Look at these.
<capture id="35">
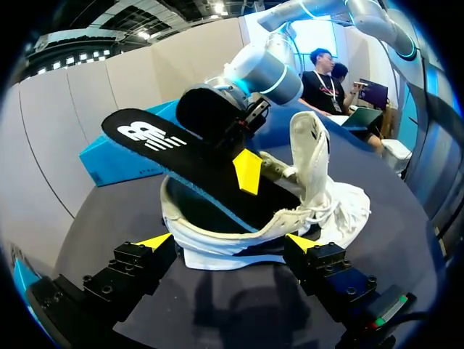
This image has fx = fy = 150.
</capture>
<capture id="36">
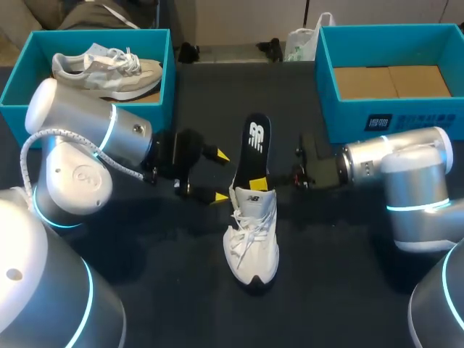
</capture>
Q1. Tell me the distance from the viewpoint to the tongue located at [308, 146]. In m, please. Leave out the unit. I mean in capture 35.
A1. 0.129

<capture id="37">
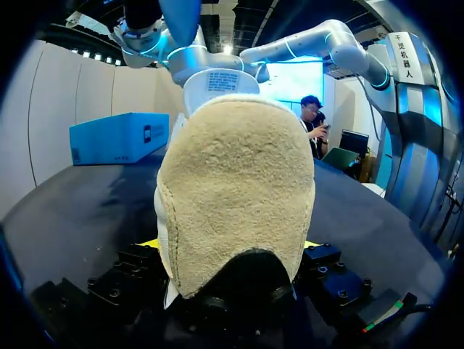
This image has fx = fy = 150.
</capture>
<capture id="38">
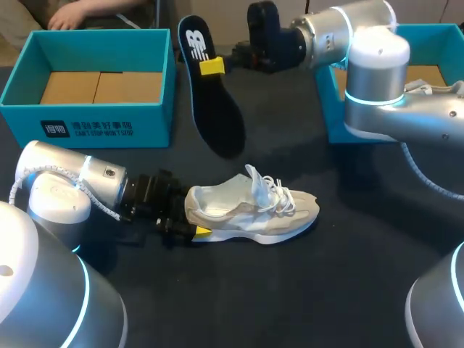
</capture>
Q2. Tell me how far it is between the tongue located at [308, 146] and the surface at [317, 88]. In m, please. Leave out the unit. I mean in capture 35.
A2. 1.354

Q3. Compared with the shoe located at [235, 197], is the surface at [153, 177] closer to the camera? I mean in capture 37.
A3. No.

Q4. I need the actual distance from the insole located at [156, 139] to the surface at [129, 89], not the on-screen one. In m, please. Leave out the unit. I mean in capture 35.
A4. 2.561

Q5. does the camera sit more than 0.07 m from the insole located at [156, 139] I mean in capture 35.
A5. Yes.

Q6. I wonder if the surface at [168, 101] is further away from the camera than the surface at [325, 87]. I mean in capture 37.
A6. Yes.

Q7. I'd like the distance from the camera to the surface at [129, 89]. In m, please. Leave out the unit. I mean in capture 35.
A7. 1.697

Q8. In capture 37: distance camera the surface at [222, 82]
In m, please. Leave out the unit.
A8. 0.132

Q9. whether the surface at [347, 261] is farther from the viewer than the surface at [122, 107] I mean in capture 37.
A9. No.

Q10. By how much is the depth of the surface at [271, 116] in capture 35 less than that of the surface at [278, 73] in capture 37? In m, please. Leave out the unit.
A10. 0.949

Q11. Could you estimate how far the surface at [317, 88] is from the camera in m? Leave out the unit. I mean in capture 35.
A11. 1.019

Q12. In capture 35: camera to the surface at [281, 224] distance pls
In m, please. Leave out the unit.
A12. 0.118

